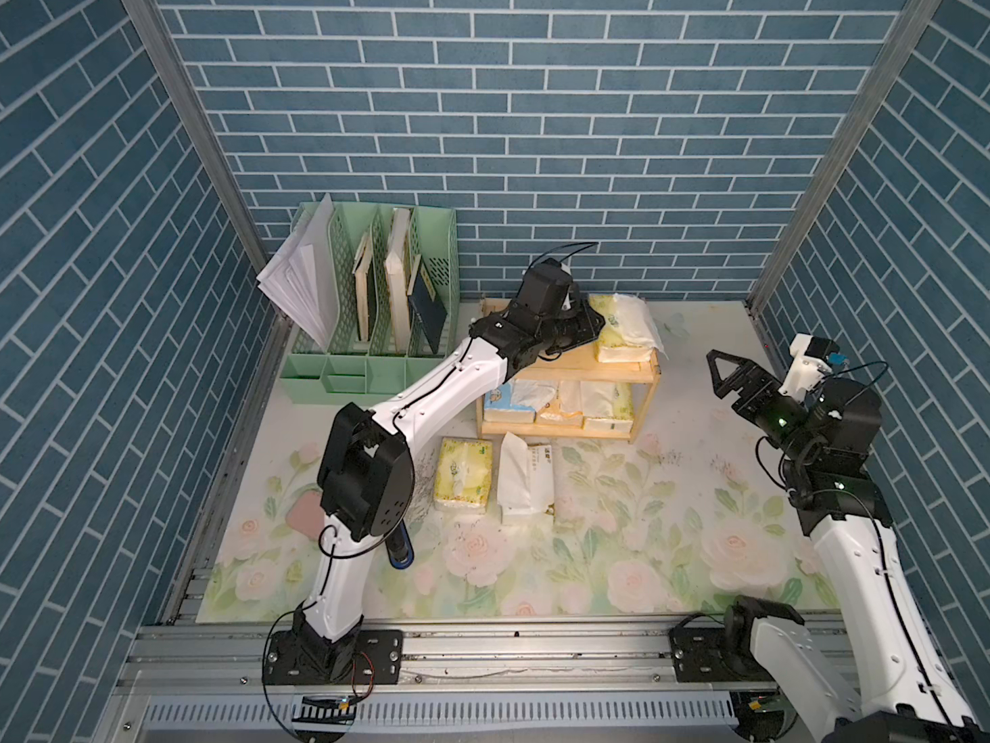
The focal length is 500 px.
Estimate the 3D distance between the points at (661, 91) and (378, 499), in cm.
82.4
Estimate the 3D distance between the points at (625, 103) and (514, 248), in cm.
38.0
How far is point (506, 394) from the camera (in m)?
0.971
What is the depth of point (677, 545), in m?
0.866
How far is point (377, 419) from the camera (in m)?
0.531
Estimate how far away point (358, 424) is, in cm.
52.4
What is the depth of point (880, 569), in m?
0.478
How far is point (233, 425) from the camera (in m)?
1.067
